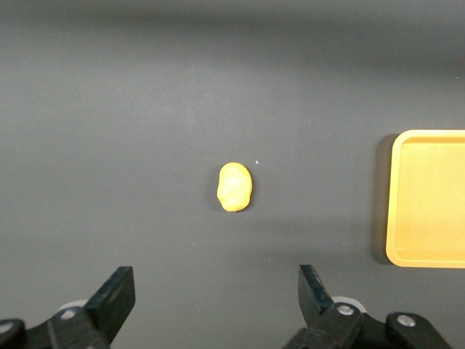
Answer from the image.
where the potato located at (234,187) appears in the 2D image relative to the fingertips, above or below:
above
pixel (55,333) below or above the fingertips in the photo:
below
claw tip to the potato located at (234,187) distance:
14 in
